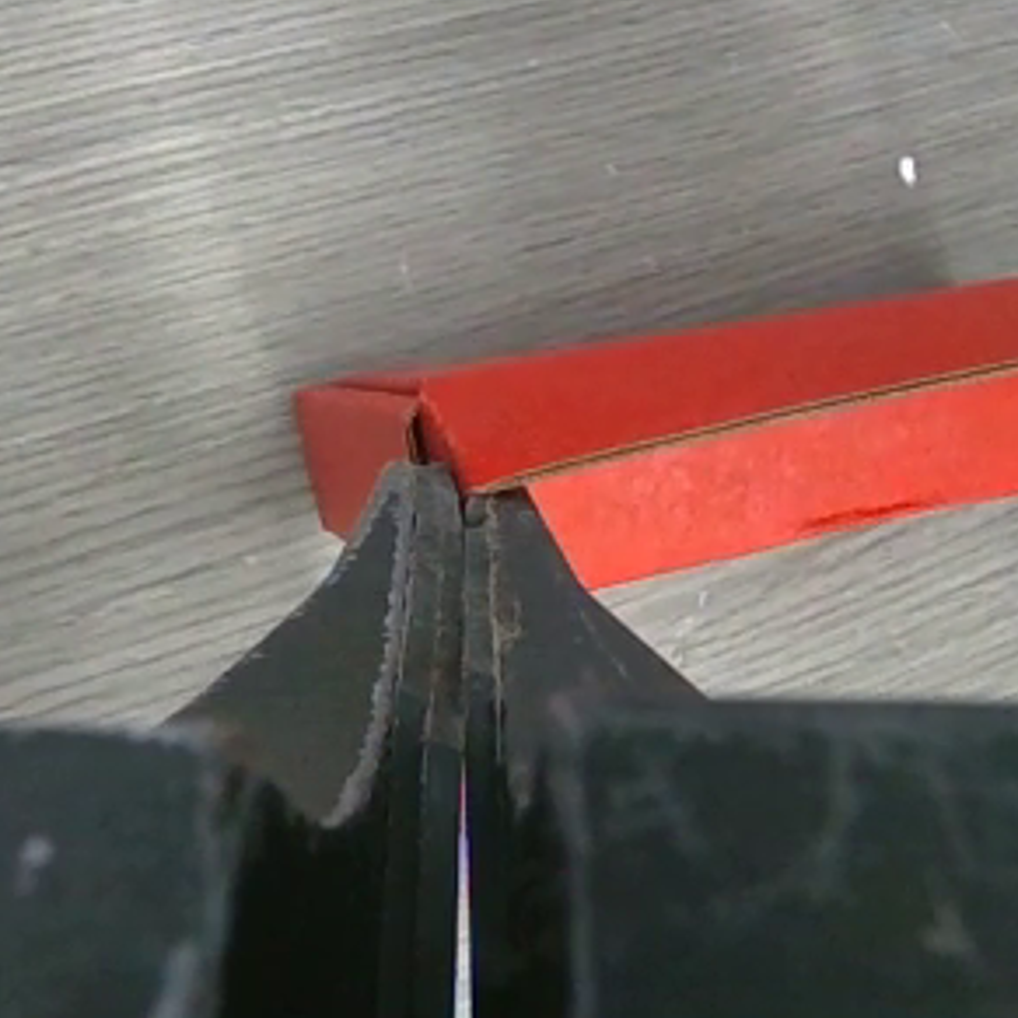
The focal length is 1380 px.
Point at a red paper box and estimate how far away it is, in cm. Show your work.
Pixel: (879, 439)
Edge pixels: (856, 307), (888, 518)
Size in the image = sqrt((888 - 856)^2 + (518 - 307)^2) = 213 px
Real size ≈ 2.8 cm
Distance = focal length * real size / size in the image = 1380 * 2.8 / 213 = 18.1 cm
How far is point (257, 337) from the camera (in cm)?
22.8
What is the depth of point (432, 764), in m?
0.081
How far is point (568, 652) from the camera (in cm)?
9.2
